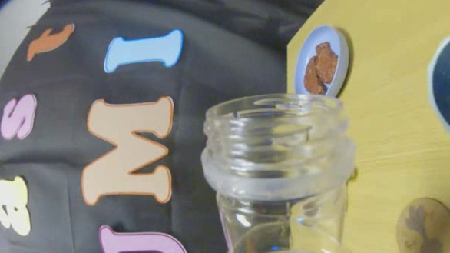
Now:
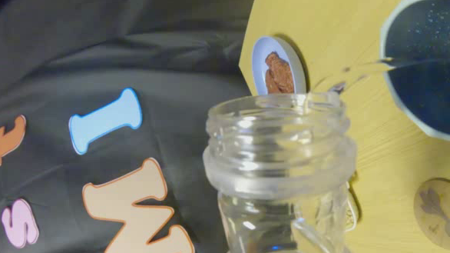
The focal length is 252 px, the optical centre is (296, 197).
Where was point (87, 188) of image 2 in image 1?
[98, 103]
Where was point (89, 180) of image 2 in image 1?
[103, 97]
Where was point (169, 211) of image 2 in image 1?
[163, 150]
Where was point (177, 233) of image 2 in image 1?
[161, 173]
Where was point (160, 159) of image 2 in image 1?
[177, 101]
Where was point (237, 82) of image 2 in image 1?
[279, 59]
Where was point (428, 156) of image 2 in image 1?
[428, 175]
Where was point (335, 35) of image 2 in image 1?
[393, 45]
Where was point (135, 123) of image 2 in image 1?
[169, 61]
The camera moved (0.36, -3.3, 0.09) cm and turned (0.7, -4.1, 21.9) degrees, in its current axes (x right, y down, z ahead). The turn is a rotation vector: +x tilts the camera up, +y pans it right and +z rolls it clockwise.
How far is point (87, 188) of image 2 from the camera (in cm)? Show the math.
Match in image 1: (98, 103)
Lens distortion: too large to triangulate
Depth by eye ≈ 57.0 cm
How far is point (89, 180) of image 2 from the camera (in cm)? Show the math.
Match in image 1: (103, 97)
Lens distortion: too large to triangulate
Depth by eye ≈ 57.3 cm
